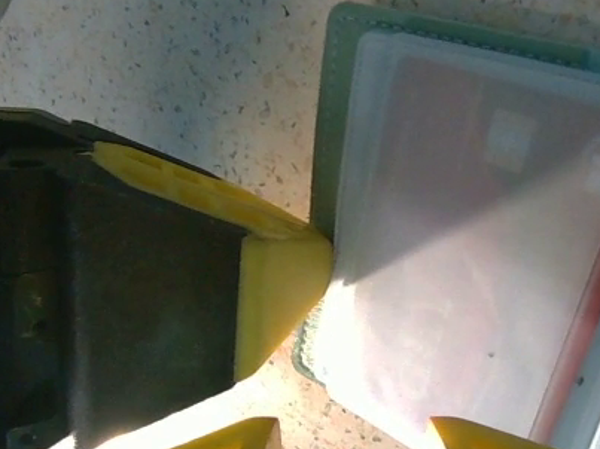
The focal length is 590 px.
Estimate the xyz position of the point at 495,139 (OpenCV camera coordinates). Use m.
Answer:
(0.038, -0.017, 0.111)

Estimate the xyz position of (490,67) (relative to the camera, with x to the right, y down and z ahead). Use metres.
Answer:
(0.036, -0.030, 0.109)

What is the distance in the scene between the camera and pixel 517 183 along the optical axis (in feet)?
0.360

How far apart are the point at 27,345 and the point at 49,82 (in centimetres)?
16.0

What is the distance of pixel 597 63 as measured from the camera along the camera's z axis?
10.4cm

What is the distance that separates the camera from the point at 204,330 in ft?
0.398

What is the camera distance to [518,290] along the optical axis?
11.5 cm

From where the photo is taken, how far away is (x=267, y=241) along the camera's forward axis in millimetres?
121

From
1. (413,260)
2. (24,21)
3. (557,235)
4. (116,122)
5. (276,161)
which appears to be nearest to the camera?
(557,235)

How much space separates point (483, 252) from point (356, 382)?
0.054m

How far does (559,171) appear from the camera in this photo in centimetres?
10.4

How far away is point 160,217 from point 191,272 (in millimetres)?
13

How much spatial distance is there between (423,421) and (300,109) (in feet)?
0.282

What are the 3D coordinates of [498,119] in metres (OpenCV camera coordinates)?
(0.038, -0.020, 0.110)

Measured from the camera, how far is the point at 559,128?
0.102 meters

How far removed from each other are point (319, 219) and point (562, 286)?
0.221 feet

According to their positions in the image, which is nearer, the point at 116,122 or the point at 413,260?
the point at 413,260

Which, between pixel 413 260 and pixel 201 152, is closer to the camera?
pixel 413 260

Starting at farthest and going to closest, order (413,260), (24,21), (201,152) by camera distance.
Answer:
(24,21), (201,152), (413,260)

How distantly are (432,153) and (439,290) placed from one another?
0.030 metres

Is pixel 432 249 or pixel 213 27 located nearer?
pixel 432 249

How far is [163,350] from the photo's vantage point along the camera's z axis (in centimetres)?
12.0

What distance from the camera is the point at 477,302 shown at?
12.1 centimetres
